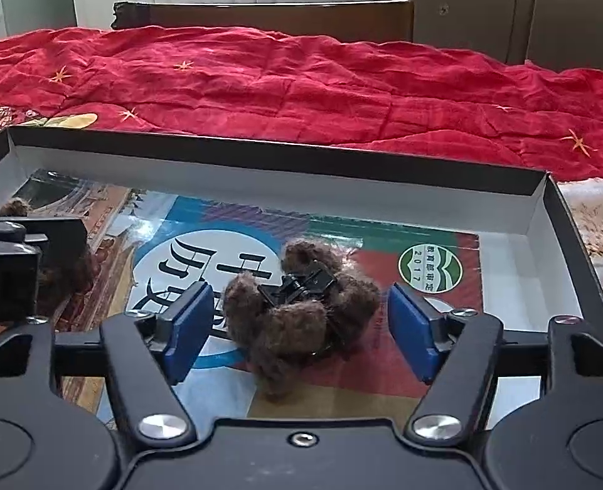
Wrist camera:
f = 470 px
how far is the spot at 261,167 from the box at 279,159 in real life
It comes to 1.0 cm.
How much depth separates the box at 279,159 from the spot at 290,48?
I'd say 18.5 cm.
Tell me how far into the scene the spot at 138,388 sits, measured from the camera.
Its depth is about 6.8 cm.
What's the range from the camera to the spot at 509,103?
35.8 cm.
Which sits closer to the camera, the spot at 261,167 or the spot at 260,71, in this frame?
It looks like the spot at 261,167 is nearer.
